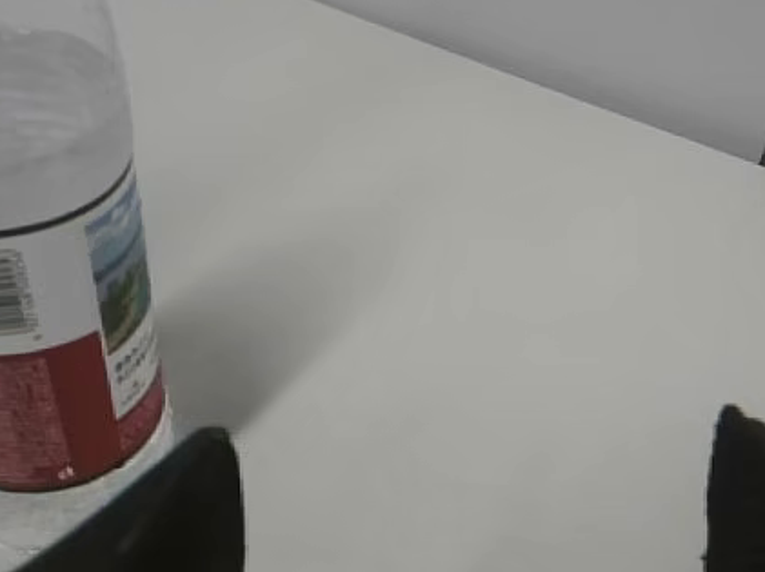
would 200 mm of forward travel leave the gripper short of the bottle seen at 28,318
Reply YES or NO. NO
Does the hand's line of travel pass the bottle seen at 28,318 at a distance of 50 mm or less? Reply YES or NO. NO
